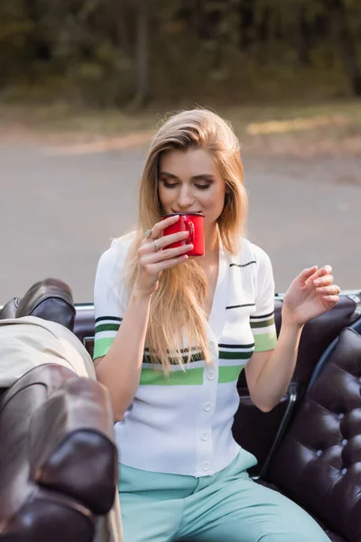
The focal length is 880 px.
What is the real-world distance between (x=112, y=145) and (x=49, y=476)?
13935mm

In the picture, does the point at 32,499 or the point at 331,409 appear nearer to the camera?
the point at 32,499

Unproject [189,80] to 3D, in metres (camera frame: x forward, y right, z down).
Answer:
(21.89, 0.24, -4.72)

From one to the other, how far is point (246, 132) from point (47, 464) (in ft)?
45.7

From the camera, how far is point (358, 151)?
1320 centimetres

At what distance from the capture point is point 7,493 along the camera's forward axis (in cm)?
135

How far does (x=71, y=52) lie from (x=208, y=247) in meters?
21.1

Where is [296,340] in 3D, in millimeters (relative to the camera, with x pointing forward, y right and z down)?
(2223, 292, 174)

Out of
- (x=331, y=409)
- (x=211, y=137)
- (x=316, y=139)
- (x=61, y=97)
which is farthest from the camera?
(x=61, y=97)

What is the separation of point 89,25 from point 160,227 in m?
21.4

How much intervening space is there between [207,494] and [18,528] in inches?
34.1

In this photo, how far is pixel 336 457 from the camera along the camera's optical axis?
2.49 metres

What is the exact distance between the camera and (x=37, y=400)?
1.51 m

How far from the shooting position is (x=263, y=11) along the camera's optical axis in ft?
72.9

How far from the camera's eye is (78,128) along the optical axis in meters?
17.1

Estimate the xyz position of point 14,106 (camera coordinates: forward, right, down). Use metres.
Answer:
(21.38, -4.02, -3.99)

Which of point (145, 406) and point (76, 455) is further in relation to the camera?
point (145, 406)

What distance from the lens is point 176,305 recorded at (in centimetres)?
216

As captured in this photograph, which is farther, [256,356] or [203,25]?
[203,25]

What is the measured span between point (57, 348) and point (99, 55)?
20.4 meters

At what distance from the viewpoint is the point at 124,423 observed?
217 cm

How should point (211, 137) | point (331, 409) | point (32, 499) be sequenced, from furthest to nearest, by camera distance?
point (331, 409) → point (211, 137) → point (32, 499)

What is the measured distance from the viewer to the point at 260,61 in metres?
22.6
